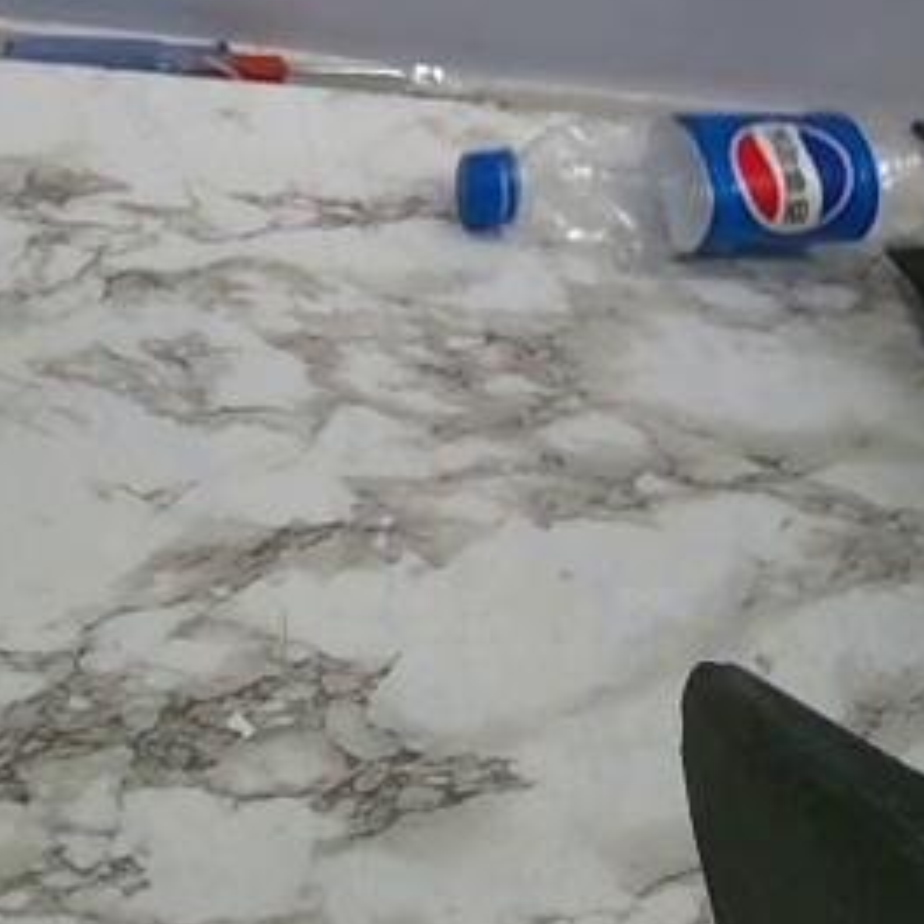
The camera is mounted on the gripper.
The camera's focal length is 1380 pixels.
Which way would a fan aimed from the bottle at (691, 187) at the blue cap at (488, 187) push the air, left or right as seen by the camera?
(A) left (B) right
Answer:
A
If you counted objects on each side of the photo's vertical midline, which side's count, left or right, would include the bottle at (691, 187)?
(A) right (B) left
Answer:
A
